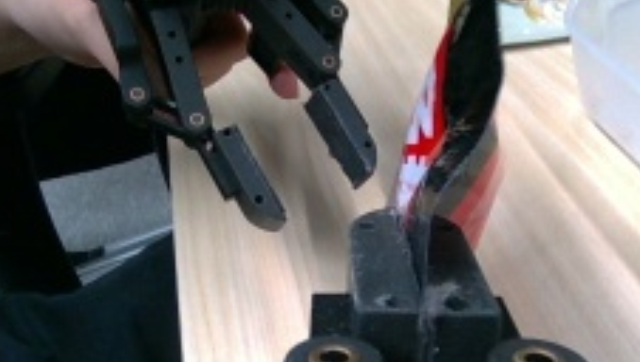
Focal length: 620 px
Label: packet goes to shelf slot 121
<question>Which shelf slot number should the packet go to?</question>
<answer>Slot 121</answer>
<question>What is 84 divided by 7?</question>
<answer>12</answer>
<question>Please compute the straight-line distance between the packet at (460, 108) and point (451, 278).</question>
<answer>2.8cm</answer>
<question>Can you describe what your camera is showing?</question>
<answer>Black gripper jaws hold a red, black and white packet over a light wooden table, while a hand with another black two-fingered gripper is at the upper left.</answer>
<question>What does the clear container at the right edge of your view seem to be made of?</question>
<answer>Plastic</answer>
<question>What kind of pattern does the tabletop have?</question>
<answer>Light wood grain</answer>
